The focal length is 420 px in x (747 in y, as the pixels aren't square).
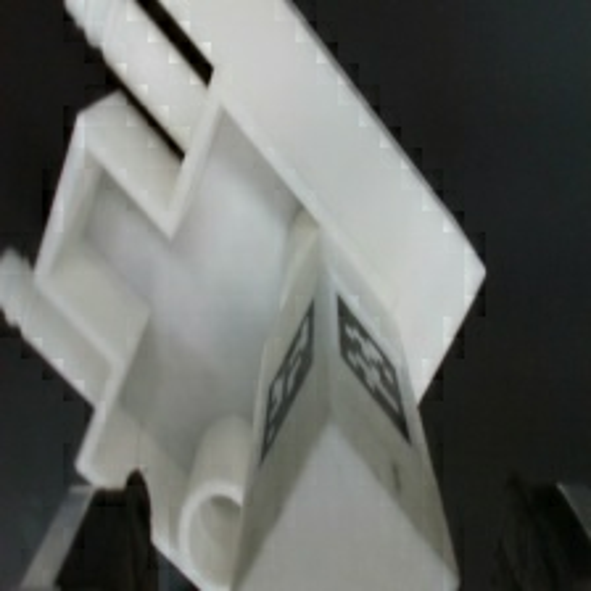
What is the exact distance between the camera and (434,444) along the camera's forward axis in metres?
0.186

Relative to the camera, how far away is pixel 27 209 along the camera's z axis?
16.8 cm

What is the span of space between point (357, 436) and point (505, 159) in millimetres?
115

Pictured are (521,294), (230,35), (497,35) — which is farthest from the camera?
(521,294)

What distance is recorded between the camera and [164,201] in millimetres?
141

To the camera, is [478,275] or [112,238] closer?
[478,275]

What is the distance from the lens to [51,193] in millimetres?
166

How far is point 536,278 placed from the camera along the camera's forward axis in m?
0.168

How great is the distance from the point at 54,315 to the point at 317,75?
11.2 cm

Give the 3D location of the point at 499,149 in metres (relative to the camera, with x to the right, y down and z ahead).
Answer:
(0.075, -0.030, 0.157)

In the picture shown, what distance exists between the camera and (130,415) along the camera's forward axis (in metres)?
0.184

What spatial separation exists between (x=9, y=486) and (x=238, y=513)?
0.363ft

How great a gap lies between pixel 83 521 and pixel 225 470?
9.1 cm

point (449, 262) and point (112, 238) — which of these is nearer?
point (449, 262)

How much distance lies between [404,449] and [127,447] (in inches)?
5.06

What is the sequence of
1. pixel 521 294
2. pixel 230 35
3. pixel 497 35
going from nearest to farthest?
pixel 230 35 → pixel 497 35 → pixel 521 294

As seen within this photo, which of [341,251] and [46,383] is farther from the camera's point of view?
[46,383]

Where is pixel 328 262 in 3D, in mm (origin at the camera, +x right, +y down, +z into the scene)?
(8, -5, 118)

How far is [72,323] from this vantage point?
147 millimetres

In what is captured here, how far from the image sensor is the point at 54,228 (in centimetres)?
14.1

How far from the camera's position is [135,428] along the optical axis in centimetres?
18.3

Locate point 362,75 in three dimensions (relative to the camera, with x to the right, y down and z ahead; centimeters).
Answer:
(2.3, -4.5, 15.3)
